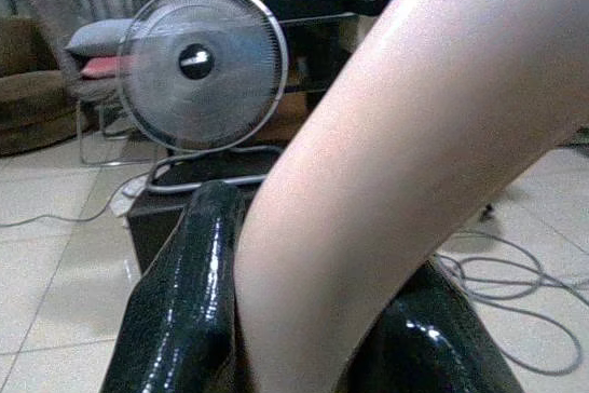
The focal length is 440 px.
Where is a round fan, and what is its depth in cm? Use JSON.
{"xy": [203, 68], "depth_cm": 104.0}
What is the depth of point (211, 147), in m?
1.085
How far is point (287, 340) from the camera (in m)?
0.061
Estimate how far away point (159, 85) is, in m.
1.061
